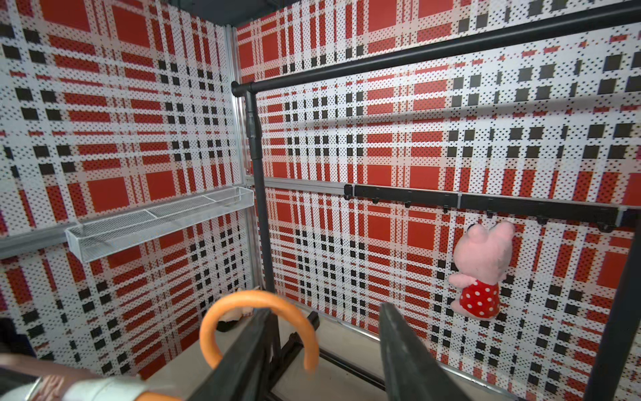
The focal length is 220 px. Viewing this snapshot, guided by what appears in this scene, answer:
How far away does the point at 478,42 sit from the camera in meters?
0.27

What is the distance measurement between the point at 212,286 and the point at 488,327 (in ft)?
2.84

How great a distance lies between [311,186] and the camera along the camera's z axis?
0.71m

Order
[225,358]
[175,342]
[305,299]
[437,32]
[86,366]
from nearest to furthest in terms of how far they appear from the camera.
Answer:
1. [225,358]
2. [437,32]
3. [86,366]
4. [175,342]
5. [305,299]

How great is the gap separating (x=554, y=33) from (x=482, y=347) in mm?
668

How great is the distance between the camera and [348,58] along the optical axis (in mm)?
592

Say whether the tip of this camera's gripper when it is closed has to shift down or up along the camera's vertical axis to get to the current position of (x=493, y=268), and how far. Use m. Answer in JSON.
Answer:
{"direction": "down", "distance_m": 0.080}

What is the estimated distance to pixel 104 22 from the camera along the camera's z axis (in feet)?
1.67

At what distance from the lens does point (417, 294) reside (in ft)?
2.16

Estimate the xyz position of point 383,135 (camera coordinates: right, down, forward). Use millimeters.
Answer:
(159, -151, 588)

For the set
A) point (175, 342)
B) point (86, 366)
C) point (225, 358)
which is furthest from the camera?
point (175, 342)

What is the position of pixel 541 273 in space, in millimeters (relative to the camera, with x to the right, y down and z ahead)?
(476, 155, 488)

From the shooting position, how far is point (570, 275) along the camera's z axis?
464mm

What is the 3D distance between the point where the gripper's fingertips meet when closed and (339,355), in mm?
690

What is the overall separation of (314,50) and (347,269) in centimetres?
64.1

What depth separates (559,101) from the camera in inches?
16.12

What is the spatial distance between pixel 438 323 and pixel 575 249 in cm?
35.7

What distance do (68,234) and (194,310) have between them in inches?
16.97

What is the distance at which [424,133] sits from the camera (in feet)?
1.76

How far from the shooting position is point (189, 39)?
671 millimetres

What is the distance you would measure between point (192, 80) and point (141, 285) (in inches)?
22.80

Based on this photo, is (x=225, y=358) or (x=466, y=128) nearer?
(x=225, y=358)

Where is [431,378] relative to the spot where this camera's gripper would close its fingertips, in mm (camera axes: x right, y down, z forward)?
(29, -5, -35)

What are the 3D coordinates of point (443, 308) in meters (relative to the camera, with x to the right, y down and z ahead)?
(0.337, 0.291, 0.628)

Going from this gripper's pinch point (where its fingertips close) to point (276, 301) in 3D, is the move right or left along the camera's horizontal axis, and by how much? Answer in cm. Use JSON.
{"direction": "left", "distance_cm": 2.2}

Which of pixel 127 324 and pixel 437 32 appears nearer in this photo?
pixel 437 32

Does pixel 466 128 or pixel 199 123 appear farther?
pixel 199 123
